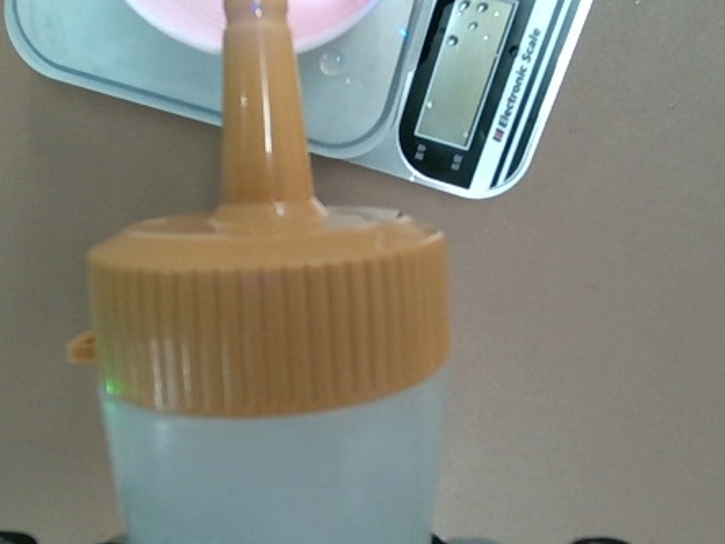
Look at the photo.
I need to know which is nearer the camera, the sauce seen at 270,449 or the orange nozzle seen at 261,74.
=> the sauce
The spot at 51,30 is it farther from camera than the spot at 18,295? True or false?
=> false
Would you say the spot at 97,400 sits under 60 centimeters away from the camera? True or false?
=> true
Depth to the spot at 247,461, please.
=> 7.2 centimeters
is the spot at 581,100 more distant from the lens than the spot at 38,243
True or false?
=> false
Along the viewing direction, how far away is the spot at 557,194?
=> 26.2 centimeters
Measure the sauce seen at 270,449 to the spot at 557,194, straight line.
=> 21.7 centimeters
